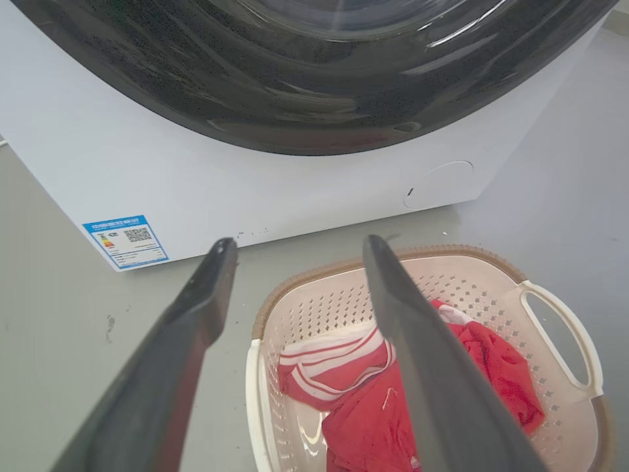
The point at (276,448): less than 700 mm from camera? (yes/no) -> yes
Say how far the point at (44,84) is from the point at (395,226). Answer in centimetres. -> around 50.0 cm
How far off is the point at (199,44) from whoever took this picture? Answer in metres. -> around 0.236 m
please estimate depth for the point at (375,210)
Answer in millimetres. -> around 517 mm
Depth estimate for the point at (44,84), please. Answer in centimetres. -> around 23.6 cm
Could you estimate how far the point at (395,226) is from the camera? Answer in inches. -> around 22.6 in
